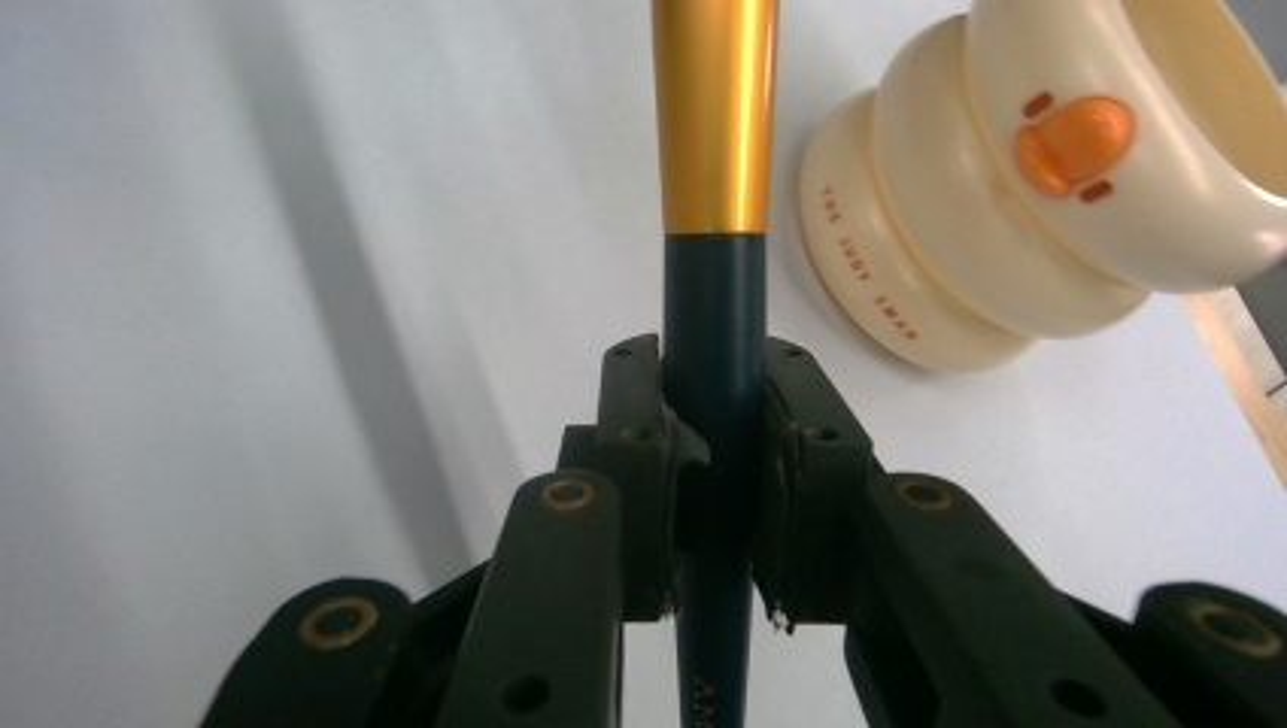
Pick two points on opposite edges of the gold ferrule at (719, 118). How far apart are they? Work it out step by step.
Real span: about 1.2 cm
Endpoints: (660, 118), (772, 118)
Apparent span = 772 - 660 = 112 px
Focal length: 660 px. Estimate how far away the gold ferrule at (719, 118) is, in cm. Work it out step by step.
Distance from the camera = focal length * real span / apparent span = 660 * 1.2 / 112 = 7.1 cm
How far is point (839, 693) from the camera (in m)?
0.169
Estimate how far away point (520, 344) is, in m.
0.160
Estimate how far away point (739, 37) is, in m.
0.065
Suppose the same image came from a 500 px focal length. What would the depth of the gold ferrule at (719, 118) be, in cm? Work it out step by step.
Distance from the camera = focal length * real span / apparent span = 500 * 1.2 / 112 = 5.4 cm
